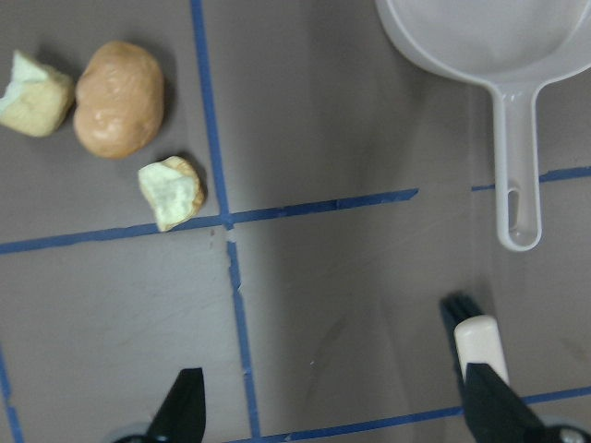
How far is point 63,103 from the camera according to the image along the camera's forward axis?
35.6 centimetres

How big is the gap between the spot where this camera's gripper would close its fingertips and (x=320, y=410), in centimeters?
32.4

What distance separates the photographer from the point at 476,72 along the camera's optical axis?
39.3 centimetres

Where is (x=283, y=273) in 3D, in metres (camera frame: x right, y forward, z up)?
(-0.014, 0.422, -0.050)

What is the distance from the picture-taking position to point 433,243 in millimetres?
424

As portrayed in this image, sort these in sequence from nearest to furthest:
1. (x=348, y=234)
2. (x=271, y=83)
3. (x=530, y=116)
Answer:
(x=530, y=116), (x=271, y=83), (x=348, y=234)

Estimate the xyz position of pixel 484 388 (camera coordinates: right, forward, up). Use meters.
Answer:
(0.057, 0.130, -0.050)

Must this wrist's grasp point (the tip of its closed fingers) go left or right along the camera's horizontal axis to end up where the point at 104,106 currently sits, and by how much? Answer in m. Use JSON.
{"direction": "left", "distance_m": 0.161}

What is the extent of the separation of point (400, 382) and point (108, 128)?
0.371 metres

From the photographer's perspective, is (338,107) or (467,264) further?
(467,264)

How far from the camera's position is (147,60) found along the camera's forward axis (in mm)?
343

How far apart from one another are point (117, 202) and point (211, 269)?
4.25 inches

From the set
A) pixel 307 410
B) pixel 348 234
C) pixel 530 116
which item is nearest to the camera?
pixel 530 116

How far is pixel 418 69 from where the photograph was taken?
0.391 metres

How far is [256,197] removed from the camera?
15.98 inches

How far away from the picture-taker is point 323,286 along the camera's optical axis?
1.399 feet

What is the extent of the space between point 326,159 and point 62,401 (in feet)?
1.185

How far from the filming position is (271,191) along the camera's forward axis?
1.330 feet

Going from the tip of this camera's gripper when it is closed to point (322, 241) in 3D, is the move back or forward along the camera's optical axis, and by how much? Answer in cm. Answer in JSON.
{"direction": "forward", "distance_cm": 25.7}

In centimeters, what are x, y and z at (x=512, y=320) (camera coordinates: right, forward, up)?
(22.3, 44.5, -10.1)

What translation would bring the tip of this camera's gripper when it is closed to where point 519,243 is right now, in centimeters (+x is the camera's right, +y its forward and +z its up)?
(15.9, 17.1, 4.2)

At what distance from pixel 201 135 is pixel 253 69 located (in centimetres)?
7.5

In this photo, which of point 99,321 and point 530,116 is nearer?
point 530,116

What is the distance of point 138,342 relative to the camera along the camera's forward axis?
1.402 feet

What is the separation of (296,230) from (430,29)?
220mm

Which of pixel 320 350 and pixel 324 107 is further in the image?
pixel 320 350

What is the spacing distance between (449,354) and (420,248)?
12.1 centimetres
